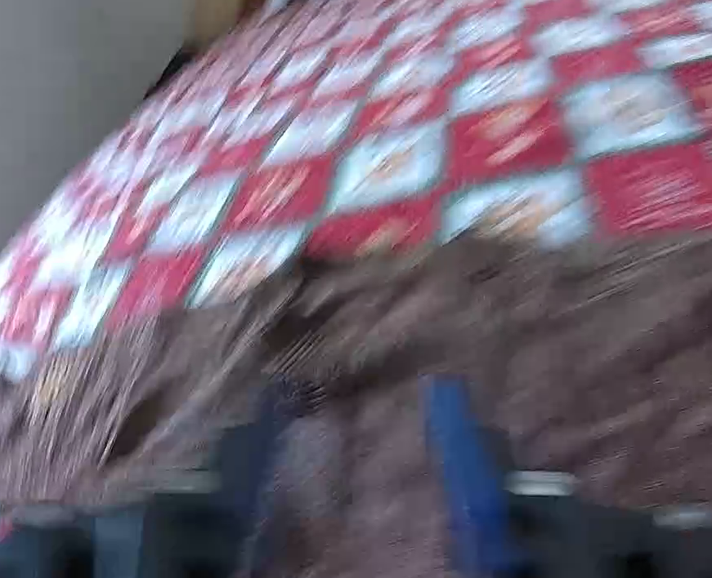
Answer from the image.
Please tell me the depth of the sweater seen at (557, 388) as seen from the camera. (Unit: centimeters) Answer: 17.5 cm
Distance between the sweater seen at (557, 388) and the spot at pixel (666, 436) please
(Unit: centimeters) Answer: 4.8 cm
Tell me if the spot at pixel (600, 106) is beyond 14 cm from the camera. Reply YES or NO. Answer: YES
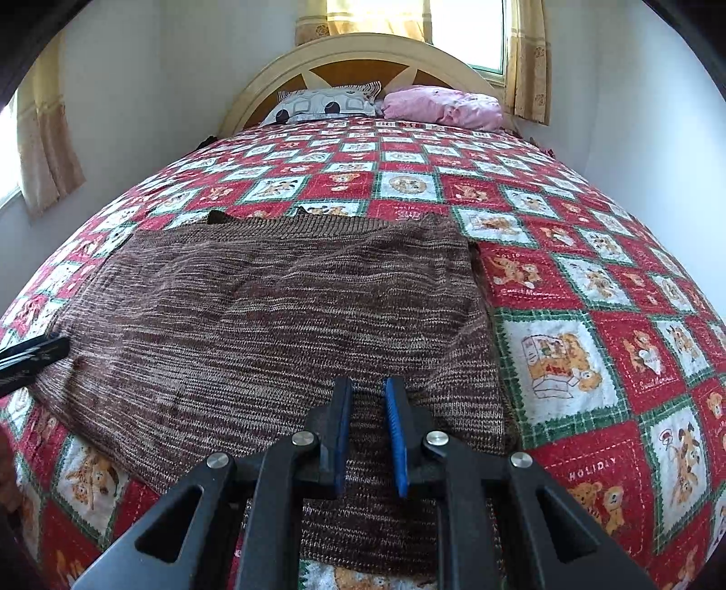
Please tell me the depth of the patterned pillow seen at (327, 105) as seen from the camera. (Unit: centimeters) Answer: 107.4 cm
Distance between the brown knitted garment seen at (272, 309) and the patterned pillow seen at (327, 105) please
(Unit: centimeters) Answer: 136.4 cm
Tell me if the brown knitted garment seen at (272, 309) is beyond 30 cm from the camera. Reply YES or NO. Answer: NO
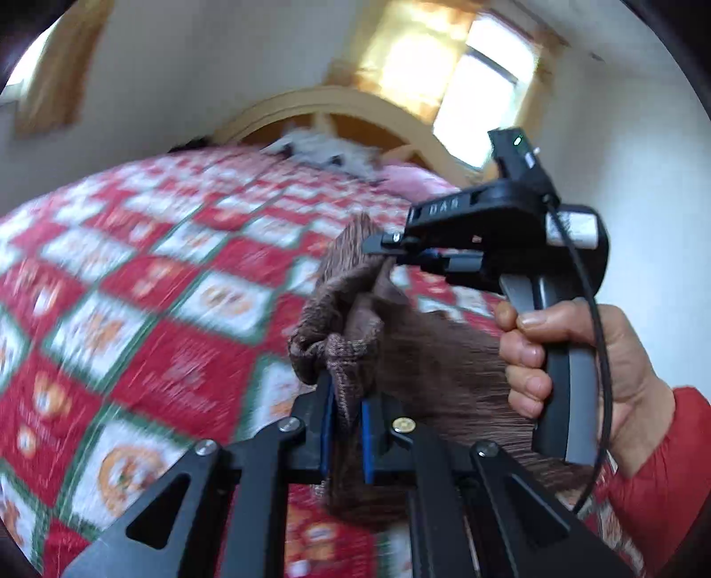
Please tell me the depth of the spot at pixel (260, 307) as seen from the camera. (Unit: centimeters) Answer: 25.9 cm
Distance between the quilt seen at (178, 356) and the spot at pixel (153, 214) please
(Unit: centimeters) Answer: 29.4 cm
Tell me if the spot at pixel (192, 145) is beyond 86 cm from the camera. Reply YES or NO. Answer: YES
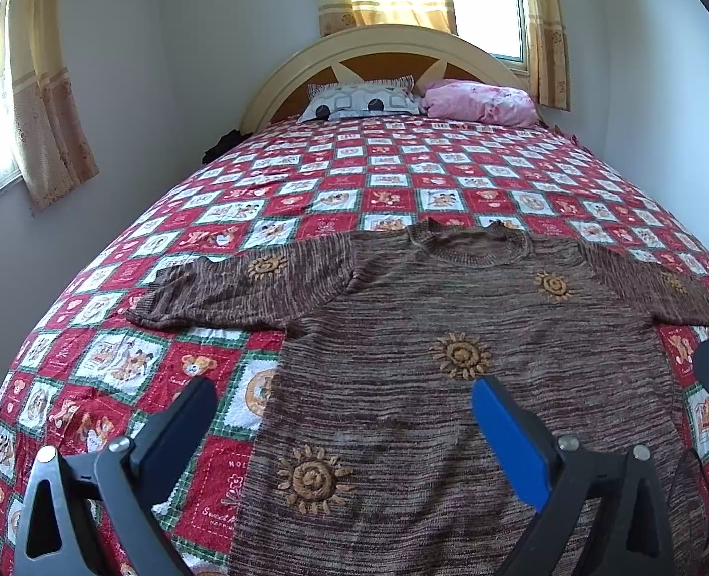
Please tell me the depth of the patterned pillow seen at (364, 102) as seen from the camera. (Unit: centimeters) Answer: 131.3 cm
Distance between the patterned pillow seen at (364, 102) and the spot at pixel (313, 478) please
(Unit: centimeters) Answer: 154.4 cm
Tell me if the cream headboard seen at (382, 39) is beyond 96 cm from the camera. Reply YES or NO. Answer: YES
